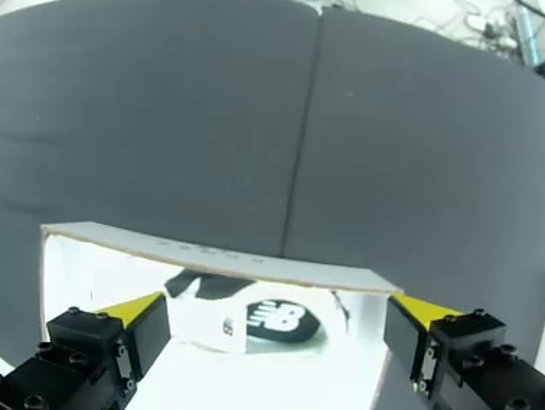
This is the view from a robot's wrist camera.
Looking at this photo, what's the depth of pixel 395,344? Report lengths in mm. about 105 mm
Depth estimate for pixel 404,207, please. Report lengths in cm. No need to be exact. about 36 cm
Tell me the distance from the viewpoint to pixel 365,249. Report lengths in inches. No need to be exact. about 14 in
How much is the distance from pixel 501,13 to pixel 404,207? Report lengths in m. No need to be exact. about 1.72 m
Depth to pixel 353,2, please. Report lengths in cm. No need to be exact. about 112 cm
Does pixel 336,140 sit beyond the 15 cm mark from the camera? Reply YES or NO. YES
